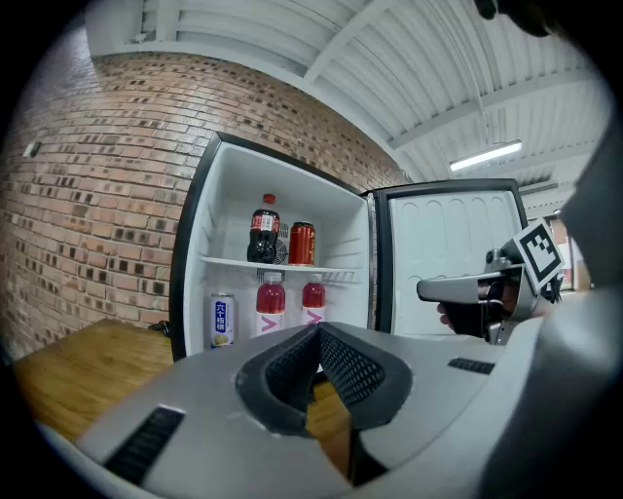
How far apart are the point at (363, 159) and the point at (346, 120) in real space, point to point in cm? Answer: 44.9 cm.
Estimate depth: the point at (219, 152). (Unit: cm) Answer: 19.9 cm.
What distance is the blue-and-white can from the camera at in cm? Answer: 24.4 cm.
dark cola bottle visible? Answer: Yes.
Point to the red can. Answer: (303, 245)
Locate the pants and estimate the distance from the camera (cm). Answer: This photo doesn't show any pants.
